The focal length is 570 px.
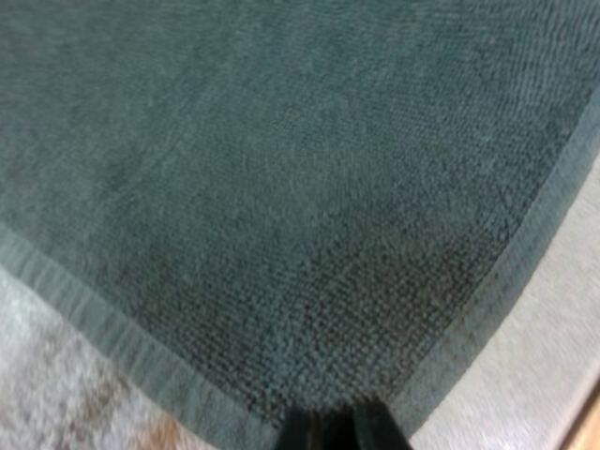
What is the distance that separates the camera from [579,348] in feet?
0.847

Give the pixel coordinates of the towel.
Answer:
(280, 205)

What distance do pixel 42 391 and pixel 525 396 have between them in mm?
205

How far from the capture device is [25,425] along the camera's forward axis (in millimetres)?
232

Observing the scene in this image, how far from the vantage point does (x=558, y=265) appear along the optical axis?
258 mm

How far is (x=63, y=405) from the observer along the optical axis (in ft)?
0.765

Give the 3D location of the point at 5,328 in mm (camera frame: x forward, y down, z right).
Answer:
(233, 38, -125)

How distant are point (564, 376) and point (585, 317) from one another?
2.8 centimetres

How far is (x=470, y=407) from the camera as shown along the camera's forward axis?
25.1cm

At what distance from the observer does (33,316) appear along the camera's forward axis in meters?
0.234

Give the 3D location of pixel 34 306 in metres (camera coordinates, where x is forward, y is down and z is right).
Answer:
(0.234, 0.029, -0.113)

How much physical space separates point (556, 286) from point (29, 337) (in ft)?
0.743

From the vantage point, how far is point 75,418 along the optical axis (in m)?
0.234

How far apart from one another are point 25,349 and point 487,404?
0.196 meters

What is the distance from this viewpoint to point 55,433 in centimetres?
23.3
